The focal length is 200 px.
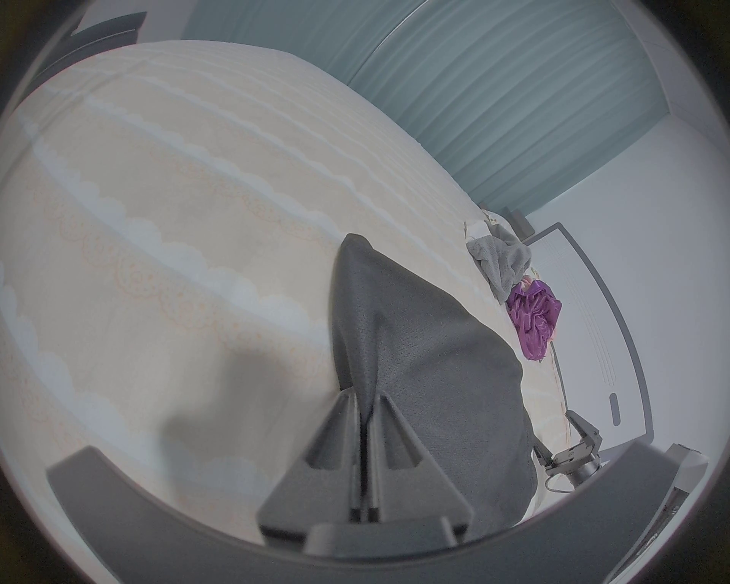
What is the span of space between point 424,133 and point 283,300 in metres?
1.540

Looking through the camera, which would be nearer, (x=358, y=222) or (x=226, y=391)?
(x=226, y=391)

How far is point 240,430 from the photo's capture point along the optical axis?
0.196 ft

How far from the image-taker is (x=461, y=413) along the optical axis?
0.424 feet

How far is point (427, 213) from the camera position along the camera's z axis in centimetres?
30.4

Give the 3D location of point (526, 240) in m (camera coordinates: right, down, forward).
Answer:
(1.240, -0.399, 1.221)

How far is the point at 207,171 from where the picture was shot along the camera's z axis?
95 mm

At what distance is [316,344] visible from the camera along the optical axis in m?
0.098

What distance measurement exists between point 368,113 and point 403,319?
0.730m

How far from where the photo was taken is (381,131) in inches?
17.75

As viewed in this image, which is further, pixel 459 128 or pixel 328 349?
pixel 459 128

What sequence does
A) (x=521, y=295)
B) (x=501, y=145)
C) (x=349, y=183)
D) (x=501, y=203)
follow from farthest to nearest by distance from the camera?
(x=501, y=203) > (x=501, y=145) > (x=521, y=295) > (x=349, y=183)

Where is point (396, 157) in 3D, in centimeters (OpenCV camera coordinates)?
(7.0, -29.2, 37.4)

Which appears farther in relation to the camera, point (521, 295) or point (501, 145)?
point (501, 145)

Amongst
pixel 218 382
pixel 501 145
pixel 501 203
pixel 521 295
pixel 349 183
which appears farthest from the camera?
pixel 501 203

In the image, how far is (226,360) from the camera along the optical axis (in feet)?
0.226

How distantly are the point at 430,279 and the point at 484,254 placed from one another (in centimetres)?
23.0

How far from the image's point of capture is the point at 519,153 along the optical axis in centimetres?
99.6

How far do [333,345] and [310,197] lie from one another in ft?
0.376

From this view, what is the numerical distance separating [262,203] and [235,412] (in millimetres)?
118

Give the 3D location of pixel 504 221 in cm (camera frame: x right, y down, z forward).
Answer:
(90.0, -45.9, 105.5)

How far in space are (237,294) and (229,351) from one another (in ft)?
0.089

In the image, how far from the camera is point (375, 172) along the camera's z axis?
0.252 metres
